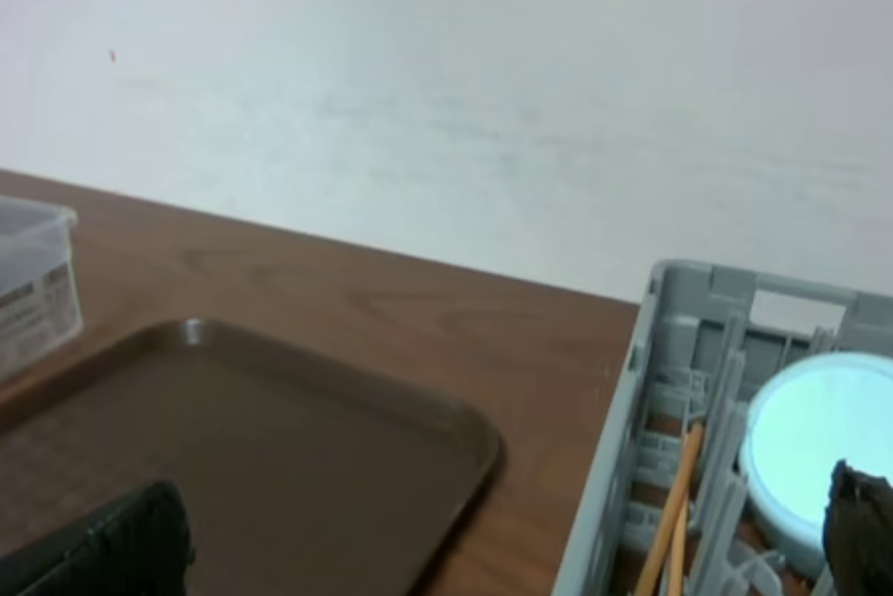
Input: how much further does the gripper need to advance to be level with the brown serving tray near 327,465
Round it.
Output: Approximately 10 inches.
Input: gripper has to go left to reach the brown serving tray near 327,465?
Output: Yes.
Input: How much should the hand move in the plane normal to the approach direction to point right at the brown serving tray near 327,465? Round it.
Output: 4 inches to the left / 7 inches down.
